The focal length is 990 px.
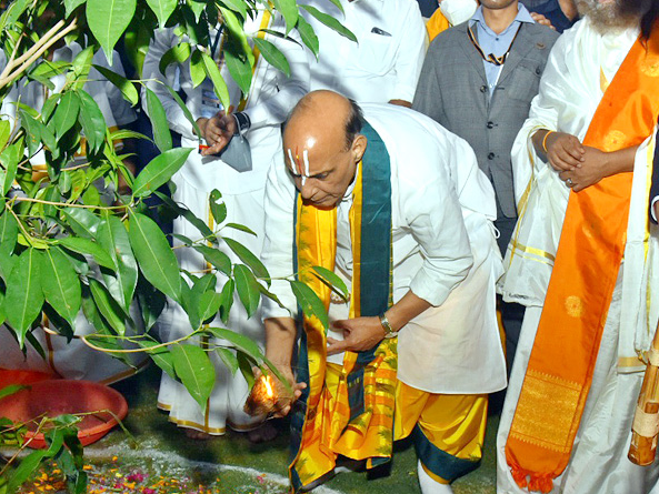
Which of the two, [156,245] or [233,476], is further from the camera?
[233,476]

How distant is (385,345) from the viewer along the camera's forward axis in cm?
338

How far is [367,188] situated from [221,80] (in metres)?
1.45

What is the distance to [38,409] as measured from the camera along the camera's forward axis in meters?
3.78

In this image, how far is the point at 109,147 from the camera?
1.79 m

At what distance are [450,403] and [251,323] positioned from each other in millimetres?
935

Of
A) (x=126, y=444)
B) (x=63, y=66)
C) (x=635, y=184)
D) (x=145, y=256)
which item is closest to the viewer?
(x=145, y=256)

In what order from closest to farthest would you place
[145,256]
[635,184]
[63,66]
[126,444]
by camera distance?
[145,256] < [63,66] < [635,184] < [126,444]

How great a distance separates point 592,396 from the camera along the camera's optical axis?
3.34 meters

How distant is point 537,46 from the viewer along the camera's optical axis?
397cm

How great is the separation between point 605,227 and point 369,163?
818 mm

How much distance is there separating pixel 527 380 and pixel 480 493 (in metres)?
0.49

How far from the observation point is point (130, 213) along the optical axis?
1535mm

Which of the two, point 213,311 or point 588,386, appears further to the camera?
point 588,386

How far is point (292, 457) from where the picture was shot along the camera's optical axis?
3.39 meters

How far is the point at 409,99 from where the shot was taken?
4.26 meters

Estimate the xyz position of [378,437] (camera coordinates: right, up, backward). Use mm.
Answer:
(169, -656, -3409)

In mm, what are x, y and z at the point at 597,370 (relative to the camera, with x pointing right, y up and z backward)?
(905, -416, -3325)

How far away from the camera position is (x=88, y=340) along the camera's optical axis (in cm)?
184

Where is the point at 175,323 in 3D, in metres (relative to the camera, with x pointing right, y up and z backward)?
(-0.65, -0.32, -4.18)

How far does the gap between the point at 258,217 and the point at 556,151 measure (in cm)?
115

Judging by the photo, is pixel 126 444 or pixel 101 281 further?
pixel 126 444

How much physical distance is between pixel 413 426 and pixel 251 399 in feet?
2.05
